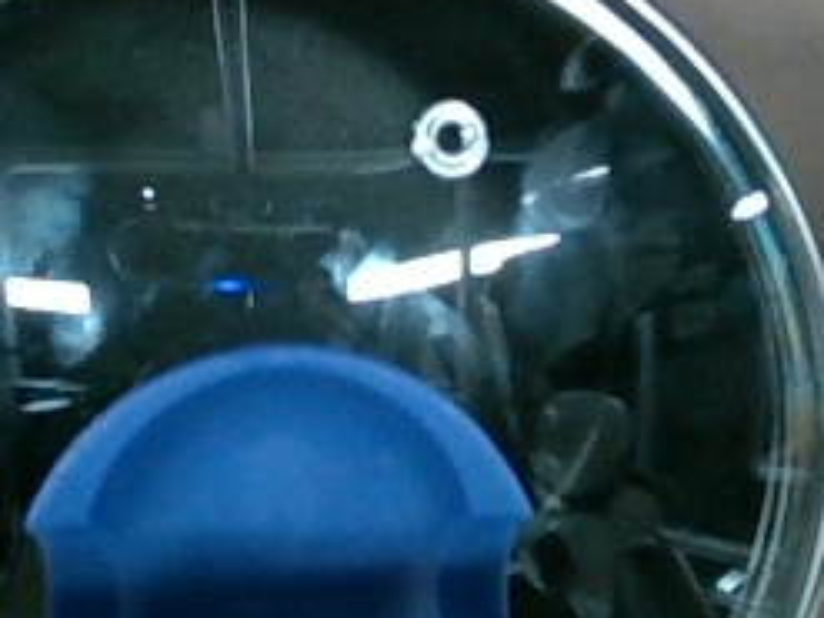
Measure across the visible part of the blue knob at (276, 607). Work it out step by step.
True size ≈ 5.1 cm
Opposite edges: (51, 607), (505, 607)
Size in the image = 505 - 51 = 454 px
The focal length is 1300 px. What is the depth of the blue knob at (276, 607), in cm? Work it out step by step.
Depth = focal length × true size / size in the image = 1300 × 5.1 / 454 = 14.6 cm
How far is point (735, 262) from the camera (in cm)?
18.7
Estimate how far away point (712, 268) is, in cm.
18.8
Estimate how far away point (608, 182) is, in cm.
18.6
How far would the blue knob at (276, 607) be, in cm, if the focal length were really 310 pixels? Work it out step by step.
Depth = focal length × true size / size in the image = 310 × 5.1 / 454 = 3.5 cm
